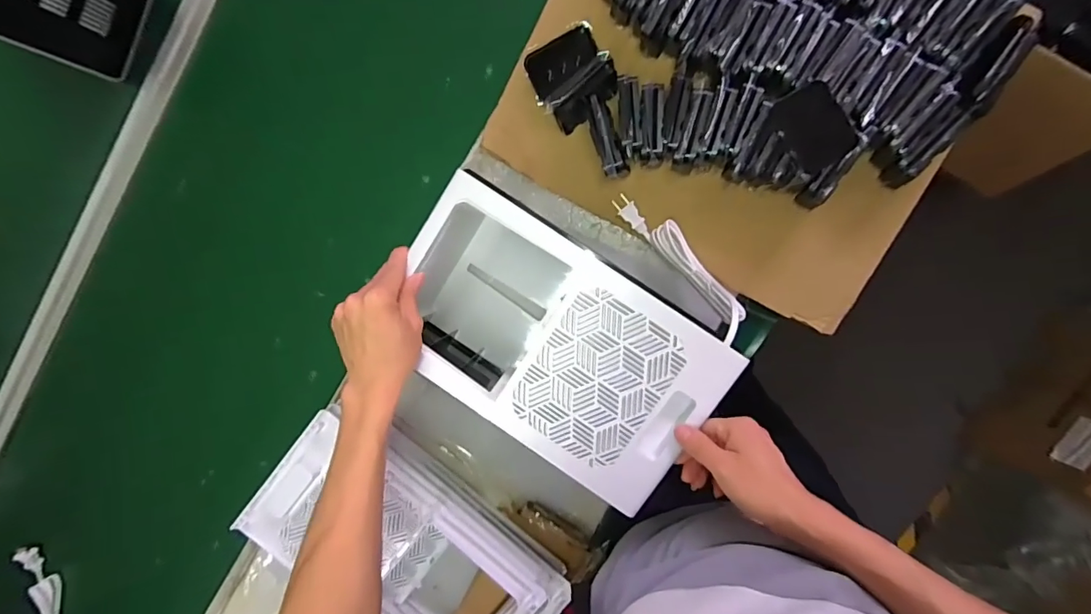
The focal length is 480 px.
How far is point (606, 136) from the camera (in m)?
0.54
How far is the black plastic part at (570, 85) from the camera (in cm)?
55.5
